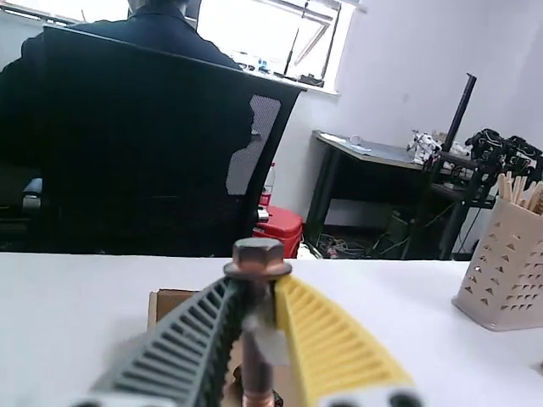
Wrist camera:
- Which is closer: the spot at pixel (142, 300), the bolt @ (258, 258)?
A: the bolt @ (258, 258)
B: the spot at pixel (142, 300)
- A
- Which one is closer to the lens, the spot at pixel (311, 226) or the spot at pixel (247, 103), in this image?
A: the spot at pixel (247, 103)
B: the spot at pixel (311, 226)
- A
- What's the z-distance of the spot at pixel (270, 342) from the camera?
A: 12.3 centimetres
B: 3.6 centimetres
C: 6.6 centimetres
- A
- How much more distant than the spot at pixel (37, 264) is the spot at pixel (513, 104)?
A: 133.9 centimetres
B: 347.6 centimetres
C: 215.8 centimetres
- C
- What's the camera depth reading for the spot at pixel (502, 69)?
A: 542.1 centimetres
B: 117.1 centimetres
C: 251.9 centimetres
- C
